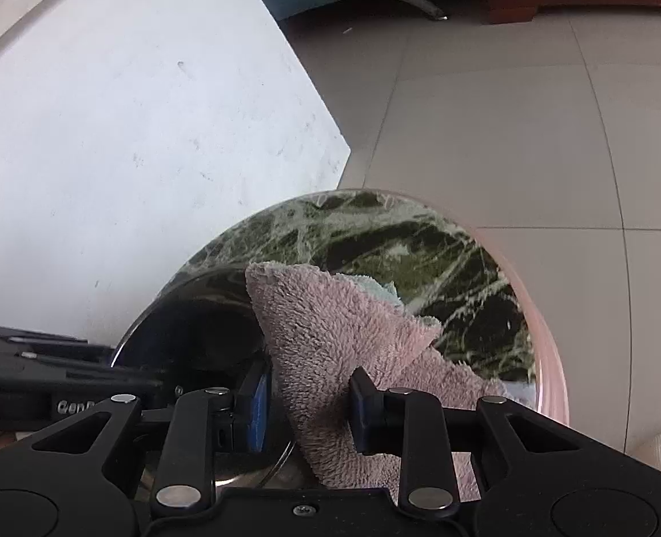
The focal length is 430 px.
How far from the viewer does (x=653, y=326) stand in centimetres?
58.6

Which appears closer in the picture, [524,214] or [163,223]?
[163,223]

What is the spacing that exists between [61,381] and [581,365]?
72.9 centimetres

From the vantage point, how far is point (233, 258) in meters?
0.32

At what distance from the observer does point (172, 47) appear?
0.62 m

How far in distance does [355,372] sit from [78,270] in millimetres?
505

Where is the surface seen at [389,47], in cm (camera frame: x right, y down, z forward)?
(22.8, -82.0, 142.4)

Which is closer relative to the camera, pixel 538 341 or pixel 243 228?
pixel 538 341

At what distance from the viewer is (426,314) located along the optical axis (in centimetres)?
22.7

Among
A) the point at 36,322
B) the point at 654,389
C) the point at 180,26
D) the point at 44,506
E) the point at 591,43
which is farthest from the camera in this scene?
the point at 591,43

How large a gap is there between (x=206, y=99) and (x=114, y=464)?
738mm

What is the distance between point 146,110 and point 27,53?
0.22 metres

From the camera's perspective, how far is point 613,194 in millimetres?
748

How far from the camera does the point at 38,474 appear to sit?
53mm

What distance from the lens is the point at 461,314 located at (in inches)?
8.56

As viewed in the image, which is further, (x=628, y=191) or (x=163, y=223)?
(x=628, y=191)

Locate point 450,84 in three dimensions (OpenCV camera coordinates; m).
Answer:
(0.365, -0.547, 1.158)

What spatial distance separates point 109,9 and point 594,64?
1202 mm

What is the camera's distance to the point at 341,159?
3.665 ft

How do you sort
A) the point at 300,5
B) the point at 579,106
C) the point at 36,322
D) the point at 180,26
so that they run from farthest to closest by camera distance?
the point at 300,5, the point at 579,106, the point at 180,26, the point at 36,322

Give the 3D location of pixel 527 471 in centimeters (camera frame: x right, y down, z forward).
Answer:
(3.5, 3.5, 6.2)

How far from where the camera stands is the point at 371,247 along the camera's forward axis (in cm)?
26.9

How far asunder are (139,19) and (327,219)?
0.54 m
